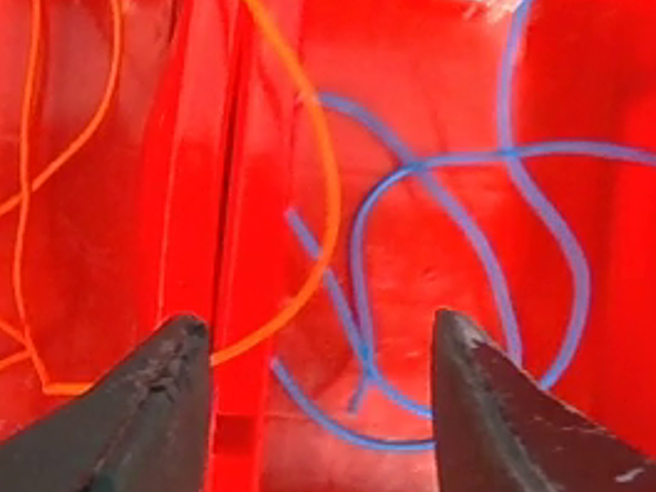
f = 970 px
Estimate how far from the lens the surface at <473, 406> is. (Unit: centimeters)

About 10.5 centimeters

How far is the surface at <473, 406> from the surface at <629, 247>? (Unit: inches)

About 6.3 inches

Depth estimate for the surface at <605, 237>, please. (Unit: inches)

About 10.2 inches

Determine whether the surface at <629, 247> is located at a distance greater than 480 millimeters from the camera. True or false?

False

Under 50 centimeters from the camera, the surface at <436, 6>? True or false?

True

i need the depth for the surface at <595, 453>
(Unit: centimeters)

About 9.2 centimeters

